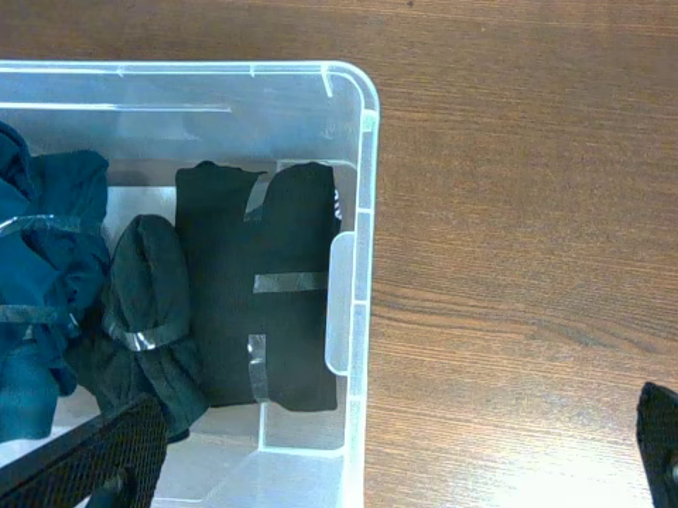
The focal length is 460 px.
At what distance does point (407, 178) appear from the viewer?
0.395 meters

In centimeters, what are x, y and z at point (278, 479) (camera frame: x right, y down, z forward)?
(-4.2, 15.9, 32.8)

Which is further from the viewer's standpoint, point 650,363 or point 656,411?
point 650,363

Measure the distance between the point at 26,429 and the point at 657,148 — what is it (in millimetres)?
543

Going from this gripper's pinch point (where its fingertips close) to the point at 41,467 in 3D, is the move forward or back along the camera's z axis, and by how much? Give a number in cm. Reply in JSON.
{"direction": "back", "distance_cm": 2.5}

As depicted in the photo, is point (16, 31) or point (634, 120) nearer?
point (634, 120)

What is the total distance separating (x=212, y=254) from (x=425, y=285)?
171 millimetres

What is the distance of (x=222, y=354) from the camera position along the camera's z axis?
0.327 m

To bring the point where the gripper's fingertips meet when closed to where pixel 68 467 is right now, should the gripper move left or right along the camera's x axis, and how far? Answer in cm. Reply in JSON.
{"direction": "left", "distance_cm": 4.8}

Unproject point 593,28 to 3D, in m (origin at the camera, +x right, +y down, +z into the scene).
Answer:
(0.230, -0.204, 0.391)

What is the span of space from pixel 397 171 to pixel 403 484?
0.260 metres

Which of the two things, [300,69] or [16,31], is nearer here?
[300,69]

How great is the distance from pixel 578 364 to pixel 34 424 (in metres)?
0.413

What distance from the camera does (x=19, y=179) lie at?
1.153ft

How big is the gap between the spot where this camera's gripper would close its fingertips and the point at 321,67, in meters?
0.232

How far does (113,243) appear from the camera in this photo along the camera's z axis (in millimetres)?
417

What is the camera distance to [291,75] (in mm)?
279

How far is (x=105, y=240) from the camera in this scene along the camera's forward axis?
0.418 metres

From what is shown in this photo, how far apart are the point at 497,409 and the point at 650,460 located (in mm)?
303

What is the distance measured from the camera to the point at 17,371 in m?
0.342

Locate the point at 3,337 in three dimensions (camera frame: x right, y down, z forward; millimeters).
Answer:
(-233, 59, 341)

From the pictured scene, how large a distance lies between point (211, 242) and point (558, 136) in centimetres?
30.1

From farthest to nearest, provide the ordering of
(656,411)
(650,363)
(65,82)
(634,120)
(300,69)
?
(634,120) > (650,363) > (65,82) > (300,69) > (656,411)

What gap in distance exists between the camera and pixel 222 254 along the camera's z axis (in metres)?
0.333

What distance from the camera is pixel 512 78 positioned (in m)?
0.395

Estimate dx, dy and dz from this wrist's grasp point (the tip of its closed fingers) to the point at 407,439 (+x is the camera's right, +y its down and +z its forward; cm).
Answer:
(4.8, 11.6, 27.3)

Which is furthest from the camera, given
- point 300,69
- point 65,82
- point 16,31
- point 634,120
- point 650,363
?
point 16,31
